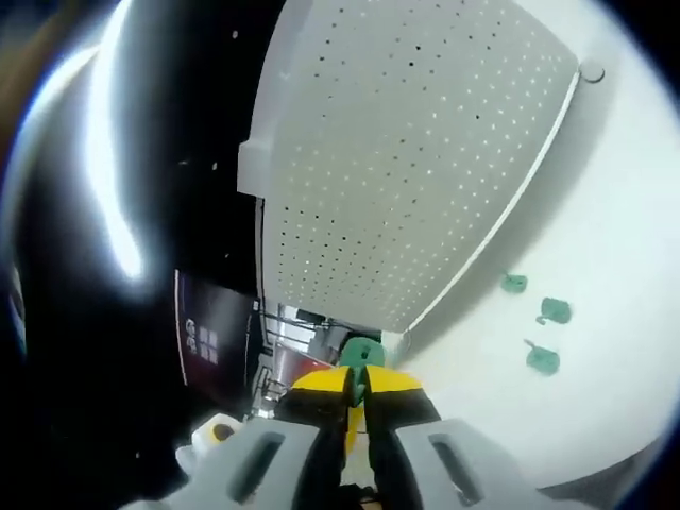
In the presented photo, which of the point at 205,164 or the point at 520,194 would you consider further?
the point at 205,164

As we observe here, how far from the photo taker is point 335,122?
246mm

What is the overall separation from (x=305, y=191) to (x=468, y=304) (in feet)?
1.069

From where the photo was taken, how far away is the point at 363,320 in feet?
1.738

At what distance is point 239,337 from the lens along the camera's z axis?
671 mm

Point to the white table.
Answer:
(595, 404)

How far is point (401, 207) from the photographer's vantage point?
0.321m

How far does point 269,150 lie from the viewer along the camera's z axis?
8.363ft

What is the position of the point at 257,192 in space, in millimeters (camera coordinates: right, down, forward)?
(-1369, -970, 2880)

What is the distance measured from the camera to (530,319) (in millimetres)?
206

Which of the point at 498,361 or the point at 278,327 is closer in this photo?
the point at 498,361

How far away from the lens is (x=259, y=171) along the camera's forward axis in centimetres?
270.7

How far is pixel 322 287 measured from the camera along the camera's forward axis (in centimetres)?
46.1

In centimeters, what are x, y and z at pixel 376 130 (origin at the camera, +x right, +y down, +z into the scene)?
(2.8, -16.5, 24.8)

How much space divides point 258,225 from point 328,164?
13.604 feet

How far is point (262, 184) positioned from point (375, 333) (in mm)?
2448

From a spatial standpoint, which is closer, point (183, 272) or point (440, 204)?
point (440, 204)

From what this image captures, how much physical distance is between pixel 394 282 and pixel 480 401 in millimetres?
269

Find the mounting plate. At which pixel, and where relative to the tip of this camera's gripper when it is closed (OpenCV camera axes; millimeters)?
(414, 159), offset (69, -189, 141)
